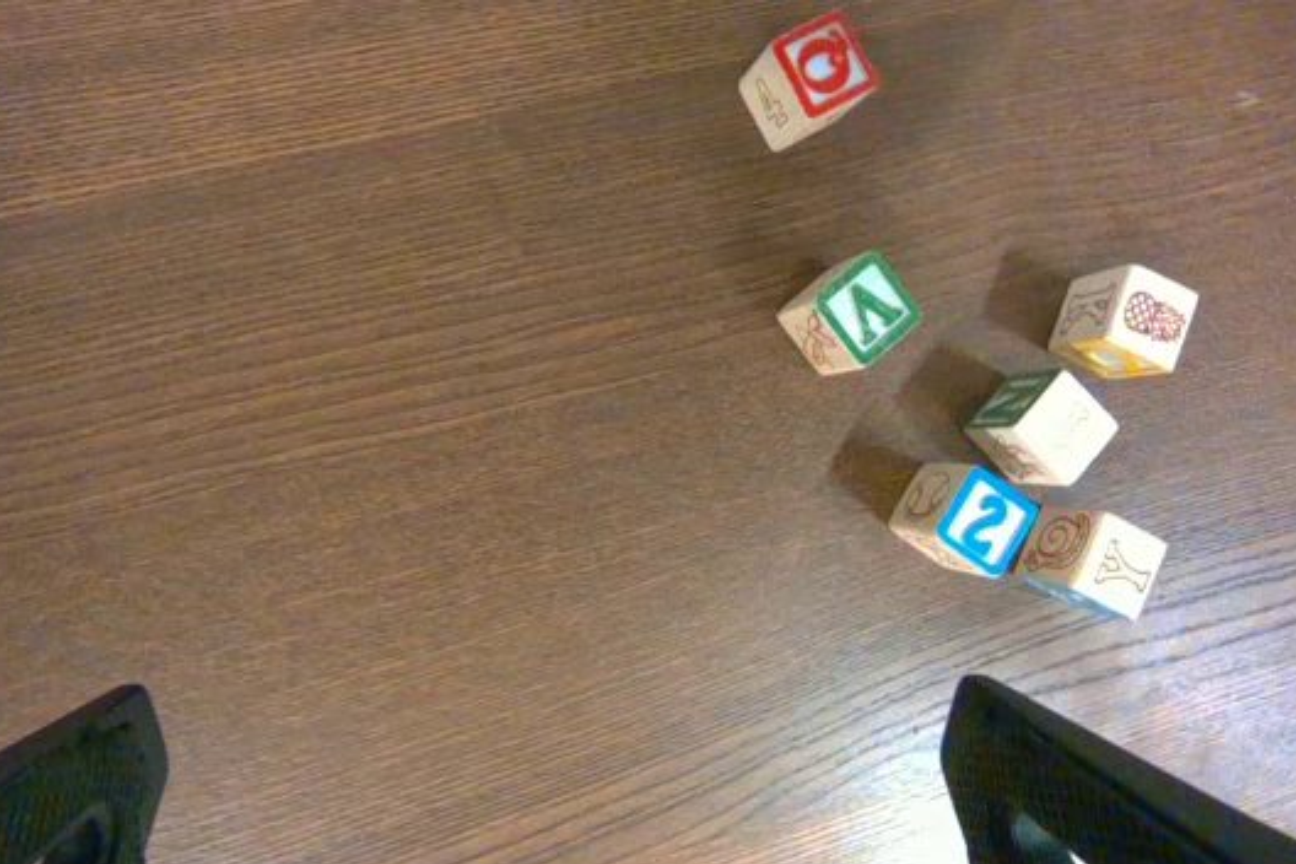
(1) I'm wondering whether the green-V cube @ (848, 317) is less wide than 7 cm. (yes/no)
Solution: yes
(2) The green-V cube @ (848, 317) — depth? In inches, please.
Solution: Maybe 10.6 in.
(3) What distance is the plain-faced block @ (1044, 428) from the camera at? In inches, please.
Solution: I'd estimate 11.0 in.
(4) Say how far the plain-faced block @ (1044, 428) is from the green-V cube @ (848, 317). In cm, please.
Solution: 8.3 cm or so.
